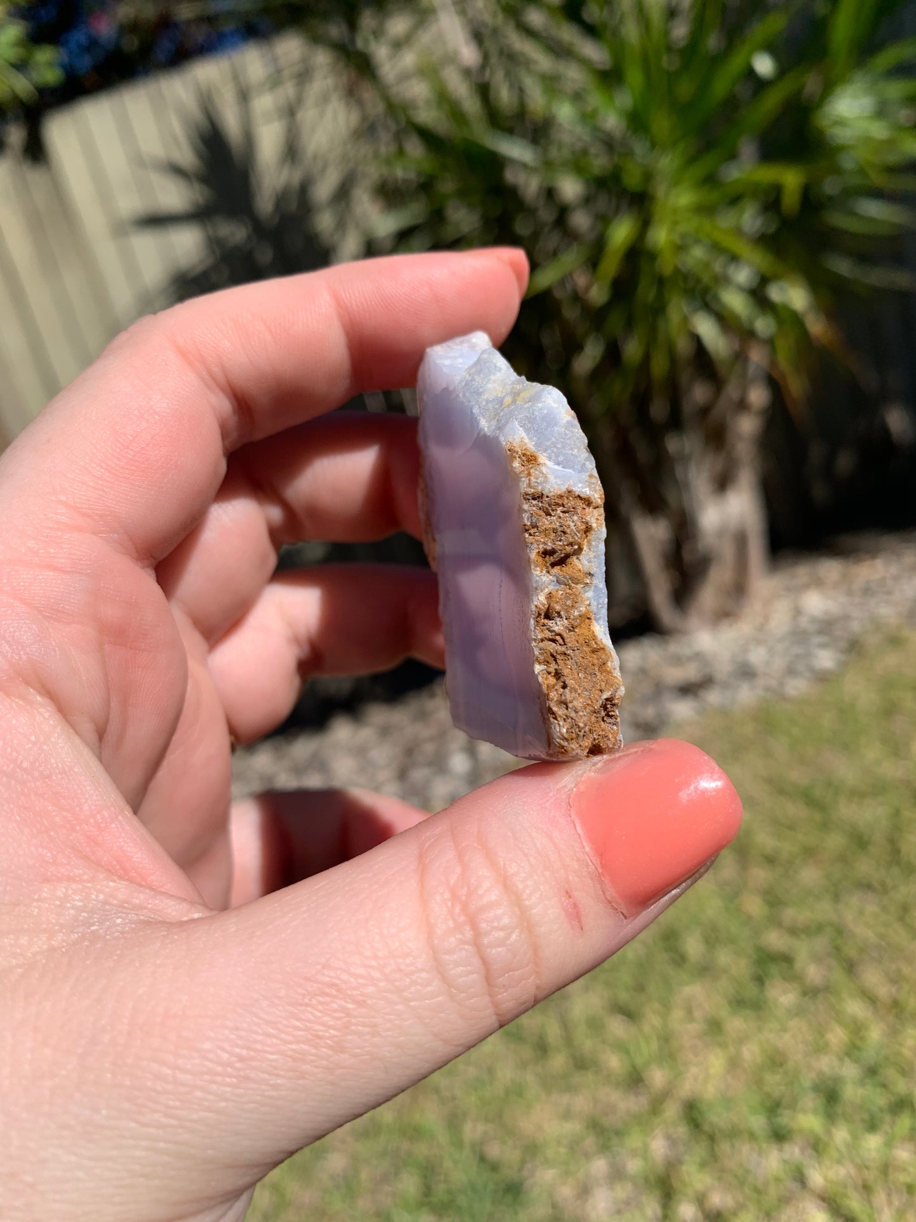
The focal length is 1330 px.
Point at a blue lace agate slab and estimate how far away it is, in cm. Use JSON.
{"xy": [516, 555], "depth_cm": 14.6}
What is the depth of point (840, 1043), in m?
0.208
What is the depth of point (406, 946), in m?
0.126
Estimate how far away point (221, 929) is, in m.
0.125
